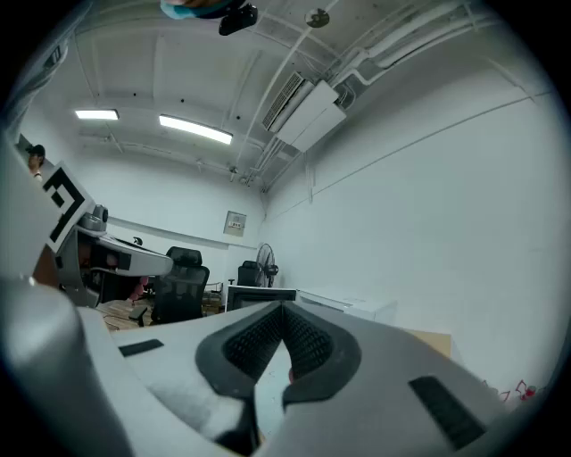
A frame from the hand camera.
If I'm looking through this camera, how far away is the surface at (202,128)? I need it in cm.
Depth: 139.4 centimeters.
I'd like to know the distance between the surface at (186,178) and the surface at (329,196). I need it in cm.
Around 287.6 centimeters.
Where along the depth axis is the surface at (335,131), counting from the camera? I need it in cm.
Estimated at 164.6 centimeters.
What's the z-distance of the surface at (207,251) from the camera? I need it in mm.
Looks like 2507 millimeters.
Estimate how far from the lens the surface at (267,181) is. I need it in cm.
About 308.8 centimeters from the camera.
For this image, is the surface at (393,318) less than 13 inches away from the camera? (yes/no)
No.
